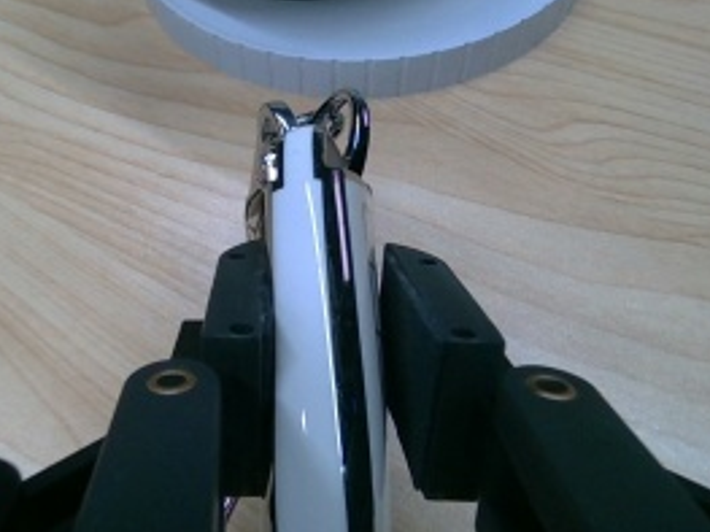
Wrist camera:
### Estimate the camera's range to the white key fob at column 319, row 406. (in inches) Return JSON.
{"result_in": 3.1}

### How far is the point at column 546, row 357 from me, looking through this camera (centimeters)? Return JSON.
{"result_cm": 15.0}

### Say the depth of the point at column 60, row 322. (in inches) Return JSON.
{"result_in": 5.8}

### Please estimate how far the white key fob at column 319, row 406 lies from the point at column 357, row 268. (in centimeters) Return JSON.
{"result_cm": 2.3}

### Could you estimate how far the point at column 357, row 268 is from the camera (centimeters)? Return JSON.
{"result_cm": 9.2}

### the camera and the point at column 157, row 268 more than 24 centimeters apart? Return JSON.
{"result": false}

